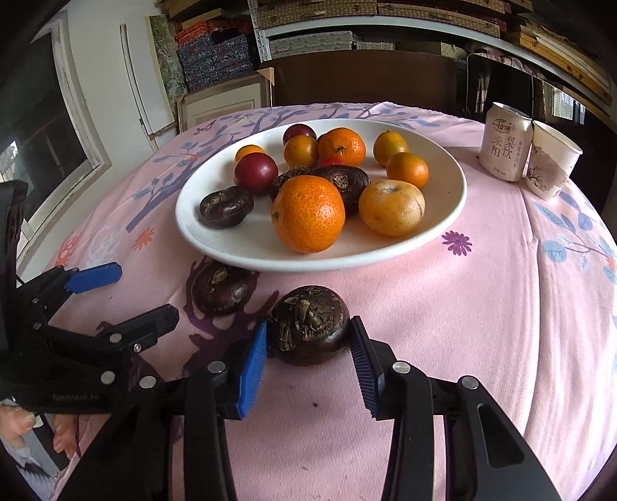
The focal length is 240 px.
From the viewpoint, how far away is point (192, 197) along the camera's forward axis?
0.194m

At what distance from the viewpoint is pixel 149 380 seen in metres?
0.063

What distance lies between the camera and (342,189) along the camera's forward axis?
158 mm

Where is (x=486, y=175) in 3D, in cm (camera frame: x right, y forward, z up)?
(21.0, 21.2, 10.5)

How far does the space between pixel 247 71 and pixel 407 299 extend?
54.07 inches

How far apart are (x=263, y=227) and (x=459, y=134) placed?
1.146 ft

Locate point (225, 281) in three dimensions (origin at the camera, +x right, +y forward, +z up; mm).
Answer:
(-52, 137, -11)

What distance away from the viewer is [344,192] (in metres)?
0.158

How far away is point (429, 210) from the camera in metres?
0.150

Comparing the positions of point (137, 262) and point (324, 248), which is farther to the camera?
point (137, 262)

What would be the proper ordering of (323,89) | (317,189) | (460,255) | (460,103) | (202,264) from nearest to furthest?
(317,189) < (460,255) < (202,264) < (460,103) < (323,89)

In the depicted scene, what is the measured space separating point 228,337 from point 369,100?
3.490ft

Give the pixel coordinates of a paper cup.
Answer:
[552, 166]

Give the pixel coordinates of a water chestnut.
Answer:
(309, 322)

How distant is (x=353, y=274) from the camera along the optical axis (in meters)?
0.153

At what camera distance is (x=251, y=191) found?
0.195 metres

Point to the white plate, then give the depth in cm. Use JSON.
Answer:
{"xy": [320, 264], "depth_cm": 10.9}

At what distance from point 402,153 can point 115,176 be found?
4.506ft

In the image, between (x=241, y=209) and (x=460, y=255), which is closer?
(x=460, y=255)

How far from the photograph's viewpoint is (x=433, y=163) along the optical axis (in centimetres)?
18.9

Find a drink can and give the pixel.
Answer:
[503, 148]
